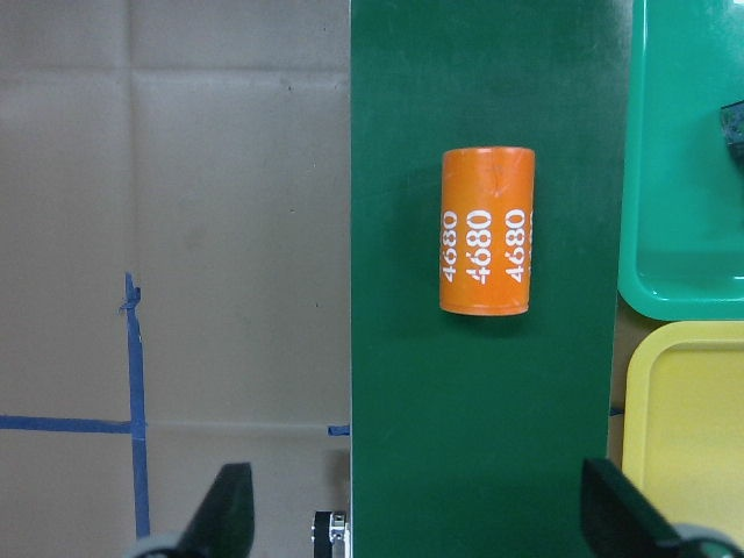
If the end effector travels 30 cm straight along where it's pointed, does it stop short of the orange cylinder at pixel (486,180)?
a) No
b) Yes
a) No
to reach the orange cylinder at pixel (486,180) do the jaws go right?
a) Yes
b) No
a) Yes
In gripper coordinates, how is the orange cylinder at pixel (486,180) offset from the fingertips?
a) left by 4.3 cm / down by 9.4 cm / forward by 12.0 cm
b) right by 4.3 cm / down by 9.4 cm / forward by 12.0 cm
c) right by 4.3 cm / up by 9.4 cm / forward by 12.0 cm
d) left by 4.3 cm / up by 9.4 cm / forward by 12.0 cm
c) right by 4.3 cm / up by 9.4 cm / forward by 12.0 cm
